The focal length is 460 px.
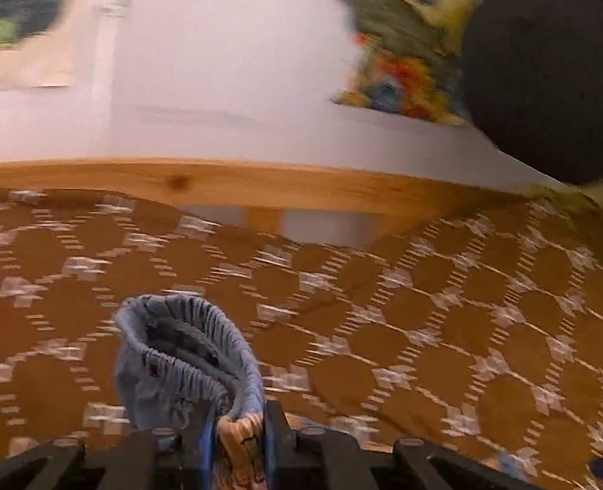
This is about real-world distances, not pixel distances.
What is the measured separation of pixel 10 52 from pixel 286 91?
0.360 metres

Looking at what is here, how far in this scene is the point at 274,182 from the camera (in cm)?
54.5

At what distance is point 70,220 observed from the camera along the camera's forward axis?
436 millimetres

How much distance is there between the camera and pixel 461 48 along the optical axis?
478 millimetres

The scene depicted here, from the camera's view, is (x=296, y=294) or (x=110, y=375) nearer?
(x=110, y=375)

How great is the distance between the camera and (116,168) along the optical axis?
0.476 m

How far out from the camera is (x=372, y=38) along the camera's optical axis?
1.986 feet

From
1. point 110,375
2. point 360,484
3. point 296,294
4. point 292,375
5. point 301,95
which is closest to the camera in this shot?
point 360,484

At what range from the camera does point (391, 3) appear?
595mm

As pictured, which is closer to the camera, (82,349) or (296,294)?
(82,349)

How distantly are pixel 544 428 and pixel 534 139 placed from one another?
0.963 feet

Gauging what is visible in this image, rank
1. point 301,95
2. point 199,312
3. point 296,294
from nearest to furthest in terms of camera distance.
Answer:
point 199,312
point 296,294
point 301,95

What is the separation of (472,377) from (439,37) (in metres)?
0.508

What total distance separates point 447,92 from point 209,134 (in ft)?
1.237

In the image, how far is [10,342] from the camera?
0.285m

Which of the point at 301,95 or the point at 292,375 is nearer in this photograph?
the point at 292,375

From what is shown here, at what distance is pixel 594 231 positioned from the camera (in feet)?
1.750

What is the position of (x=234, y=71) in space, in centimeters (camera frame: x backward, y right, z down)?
(-55.5, -8.0, -22.6)

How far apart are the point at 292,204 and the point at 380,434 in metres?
0.306

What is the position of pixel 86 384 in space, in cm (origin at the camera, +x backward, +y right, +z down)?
(-30.5, -16.1, 10.3)

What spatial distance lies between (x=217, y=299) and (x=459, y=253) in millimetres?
309

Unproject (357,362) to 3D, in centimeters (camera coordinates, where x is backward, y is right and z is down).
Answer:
(-40.3, 5.2, 10.5)

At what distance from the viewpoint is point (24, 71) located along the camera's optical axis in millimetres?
456
